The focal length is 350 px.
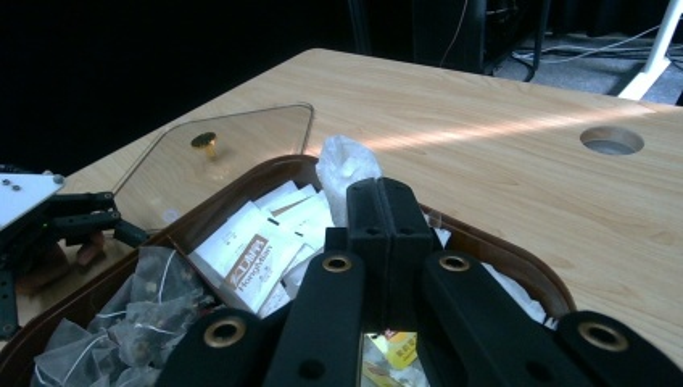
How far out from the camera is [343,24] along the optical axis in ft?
4.87

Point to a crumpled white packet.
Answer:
[347,166]

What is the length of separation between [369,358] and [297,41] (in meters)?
1.32

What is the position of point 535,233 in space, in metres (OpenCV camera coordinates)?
(0.152, 0.031, 0.272)

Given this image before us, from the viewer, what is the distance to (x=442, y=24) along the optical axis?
1403 mm

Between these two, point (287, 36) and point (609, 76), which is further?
point (609, 76)

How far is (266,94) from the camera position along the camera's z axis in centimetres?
58.5

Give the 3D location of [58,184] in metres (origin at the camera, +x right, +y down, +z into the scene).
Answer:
(-0.209, -0.006, 0.258)

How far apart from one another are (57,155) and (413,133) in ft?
2.92

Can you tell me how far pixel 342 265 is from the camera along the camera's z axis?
0.07 meters

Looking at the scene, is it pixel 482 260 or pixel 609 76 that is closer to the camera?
pixel 482 260

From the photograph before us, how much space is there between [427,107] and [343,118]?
0.360ft

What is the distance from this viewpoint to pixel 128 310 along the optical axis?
0.23 meters

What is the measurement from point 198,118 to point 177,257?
0.37m

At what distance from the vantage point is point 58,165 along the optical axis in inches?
33.61

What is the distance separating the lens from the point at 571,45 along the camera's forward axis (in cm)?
174.2

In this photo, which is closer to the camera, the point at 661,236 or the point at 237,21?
the point at 661,236

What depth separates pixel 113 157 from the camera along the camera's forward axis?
515mm
